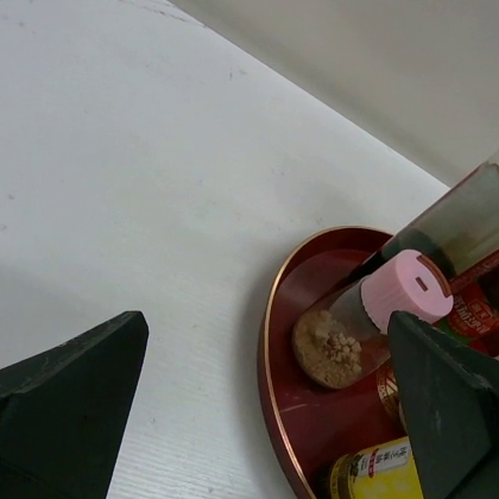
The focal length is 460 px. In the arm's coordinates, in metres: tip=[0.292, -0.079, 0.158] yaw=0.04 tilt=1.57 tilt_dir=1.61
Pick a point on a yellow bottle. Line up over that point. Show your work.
Yellow bottle: at (374, 484)
Where the gripper would land: (122, 450)
Offset right in the image ≈ 0.125 m
Offset up in the image ≈ -0.012 m
Image right, in the arm's axes = (cos(yaw), sin(yaw)) = (cos(0.04), sin(0.04)) = (0.999, 0.040)
Image up, in the arm's axes = (-sin(yaw), cos(yaw)) = (-0.040, 0.999)
Move = offset right × image right + offset up × image up = 0.125 × (0.999, 0.040) + (-0.012) × (-0.040, 0.999) = (0.125, -0.007) m
Target = tip + move = (0.292, -0.079) + (0.125, -0.007) = (0.417, -0.086) m
Length of the move = √(0.125² + (-0.007)²) = 0.125 m
Lined up before moving (within 0.02 m)? 0.125 ≥ 0.02, so no
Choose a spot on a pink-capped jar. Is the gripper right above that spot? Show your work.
Pink-capped jar: at (340, 343)
Where the gripper would land: (122, 450)
Offset right in the image ≈ 0.114 m
Offset up in the image ≈ 0.075 m
Image right, in the arm's axes = (cos(yaw), sin(yaw)) = (cos(0.04), sin(0.04)) = (0.999, 0.040)
Image up, in the arm's axes = (-sin(yaw), cos(yaw)) = (-0.040, 0.999)
Move = offset right × image right + offset up × image up = 0.114 × (0.999, 0.040) + 0.075 × (-0.040, 0.999) = (0.111, 0.079) m
Target = tip + move = (0.292, -0.079) + (0.111, 0.079) = (0.403, 0.000) m
Length of the move = √(0.111² + 0.079²) = 0.136 m
Lined up (within 0.02 m)? 0.136 ≥ 0.02, so no
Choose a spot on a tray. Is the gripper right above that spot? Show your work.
Tray: at (319, 424)
Where the gripper would land: (122, 450)
Offset right in the image ≈ 0.126 m
Offset up in the image ≈ 0.037 m
Image right, in the arm's axes = (cos(yaw), sin(yaw)) = (cos(0.04), sin(0.04)) = (0.999, 0.040)
Image up, in the arm's axes = (-sin(yaw), cos(yaw)) = (-0.040, 0.999)
Move = offset right × image right + offset up × image up = 0.126 × (0.999, 0.040) + 0.037 × (-0.040, 0.999) = (0.124, 0.042) m
Target = tip + move = (0.292, -0.079) + (0.124, 0.042) = (0.416, -0.037) m
Length of the move = √(0.124² + 0.042²) = 0.131 m
Lined up (within 0.02 m)? 0.131 ≥ 0.02, so no
